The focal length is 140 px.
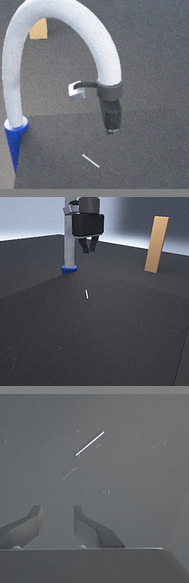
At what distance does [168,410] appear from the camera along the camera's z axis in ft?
0.975

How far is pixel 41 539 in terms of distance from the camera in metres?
0.388

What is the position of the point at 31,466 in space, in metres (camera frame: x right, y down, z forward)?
(-0.143, -0.048, 0.295)

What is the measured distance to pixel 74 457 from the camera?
0.998 feet

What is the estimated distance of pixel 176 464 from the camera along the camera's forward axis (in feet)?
1.162

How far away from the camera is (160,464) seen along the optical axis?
0.346m

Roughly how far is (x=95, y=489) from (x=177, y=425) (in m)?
0.218

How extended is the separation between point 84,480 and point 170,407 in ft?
0.747

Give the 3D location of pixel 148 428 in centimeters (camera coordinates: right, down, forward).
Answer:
(11.0, -12.5, 30.6)

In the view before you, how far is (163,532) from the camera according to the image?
44.4 cm

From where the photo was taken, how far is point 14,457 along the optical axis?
28.0 centimetres

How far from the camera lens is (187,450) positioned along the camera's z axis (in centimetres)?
34.2

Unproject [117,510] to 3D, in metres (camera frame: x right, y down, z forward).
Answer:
(0.057, 0.057, 0.384)

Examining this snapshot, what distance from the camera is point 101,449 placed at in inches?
12.10
